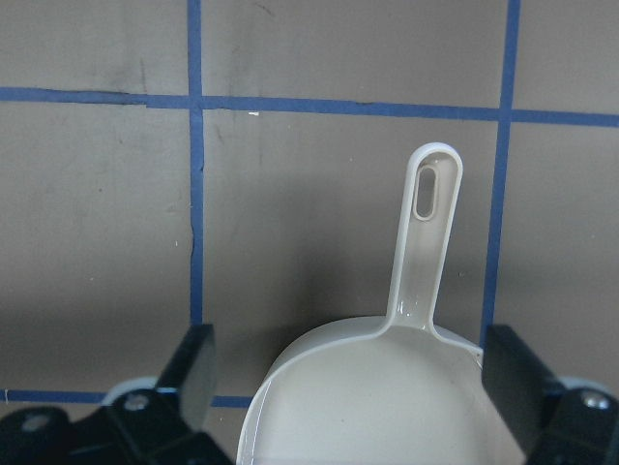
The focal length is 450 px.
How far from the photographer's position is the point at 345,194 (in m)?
0.352

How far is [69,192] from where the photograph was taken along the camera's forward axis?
0.348 meters

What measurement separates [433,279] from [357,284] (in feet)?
0.202

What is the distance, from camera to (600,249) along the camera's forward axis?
1.179 ft

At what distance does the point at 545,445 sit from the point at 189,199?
30.6cm

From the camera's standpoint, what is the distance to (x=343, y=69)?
346 millimetres

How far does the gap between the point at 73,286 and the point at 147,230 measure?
74 mm

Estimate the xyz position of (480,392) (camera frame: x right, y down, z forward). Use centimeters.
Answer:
(13.3, 12.9, 35.7)

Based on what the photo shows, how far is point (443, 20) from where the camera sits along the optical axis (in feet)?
1.134

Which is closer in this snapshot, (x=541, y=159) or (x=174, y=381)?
(x=174, y=381)

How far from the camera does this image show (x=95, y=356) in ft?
1.178

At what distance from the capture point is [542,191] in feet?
1.167

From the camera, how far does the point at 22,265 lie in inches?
13.87

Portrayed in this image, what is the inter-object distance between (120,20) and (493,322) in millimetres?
377

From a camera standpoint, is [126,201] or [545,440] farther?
[126,201]

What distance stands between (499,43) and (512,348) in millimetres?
297

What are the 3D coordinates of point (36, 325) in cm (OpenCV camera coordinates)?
(-22.2, 7.6, 35.6)

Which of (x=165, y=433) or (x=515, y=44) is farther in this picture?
(x=515, y=44)

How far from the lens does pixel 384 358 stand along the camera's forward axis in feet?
1.173

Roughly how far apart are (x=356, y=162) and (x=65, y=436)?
0.943ft

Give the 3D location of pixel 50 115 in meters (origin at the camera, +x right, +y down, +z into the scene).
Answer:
(-0.203, -0.089, 0.344)
